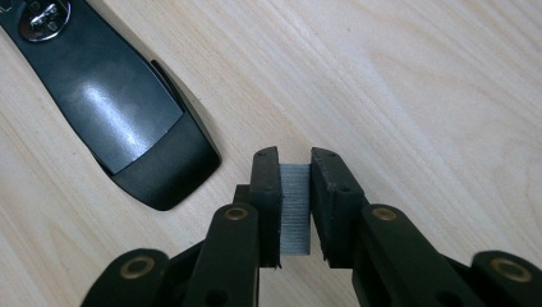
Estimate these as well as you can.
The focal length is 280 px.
The picture puts the spot at (18, 102) at a depth of fifteen centimetres.
The picture puts the metal disc at (44, 17) at a depth of thirteen centimetres.
The picture puts the staple strip at (294, 211) at a depth of nine centimetres.
The picture puts the spot at (156, 138) at a depth of twelve centimetres.
The picture puts the spot at (40, 109) at a depth of fifteen centimetres.
